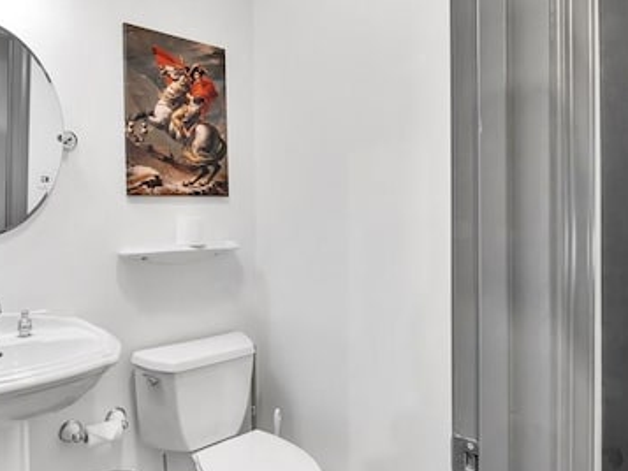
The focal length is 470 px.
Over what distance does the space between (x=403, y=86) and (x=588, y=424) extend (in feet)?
4.02

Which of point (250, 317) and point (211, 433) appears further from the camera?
point (250, 317)

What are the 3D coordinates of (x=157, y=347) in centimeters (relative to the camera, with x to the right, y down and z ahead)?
(-62, 44, 185)

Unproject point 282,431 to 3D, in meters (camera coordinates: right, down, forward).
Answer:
(-0.15, 0.86, 2.12)

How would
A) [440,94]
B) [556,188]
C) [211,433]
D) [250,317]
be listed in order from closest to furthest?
[556,188], [440,94], [211,433], [250,317]

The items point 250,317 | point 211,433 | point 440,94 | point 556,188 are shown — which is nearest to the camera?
point 556,188

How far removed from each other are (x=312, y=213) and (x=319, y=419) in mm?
831

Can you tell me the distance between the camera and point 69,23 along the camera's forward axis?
1.60 m

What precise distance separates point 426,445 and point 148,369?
992mm

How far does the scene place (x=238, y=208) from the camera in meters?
2.13

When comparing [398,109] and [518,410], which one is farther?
[398,109]

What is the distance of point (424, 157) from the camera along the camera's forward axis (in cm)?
157

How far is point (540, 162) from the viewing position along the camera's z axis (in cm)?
61

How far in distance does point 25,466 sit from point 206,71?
1.56 meters

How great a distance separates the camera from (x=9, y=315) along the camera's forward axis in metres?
1.50

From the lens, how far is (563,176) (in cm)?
61

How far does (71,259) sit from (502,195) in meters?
1.50

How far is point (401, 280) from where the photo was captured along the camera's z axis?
165 centimetres

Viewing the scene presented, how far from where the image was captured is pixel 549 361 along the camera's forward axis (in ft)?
2.00

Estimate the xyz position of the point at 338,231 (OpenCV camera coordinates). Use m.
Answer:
(0.09, -0.02, 1.84)

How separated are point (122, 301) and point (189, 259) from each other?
31cm

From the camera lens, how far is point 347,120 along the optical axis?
5.85 feet

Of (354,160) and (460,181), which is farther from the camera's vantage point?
(354,160)
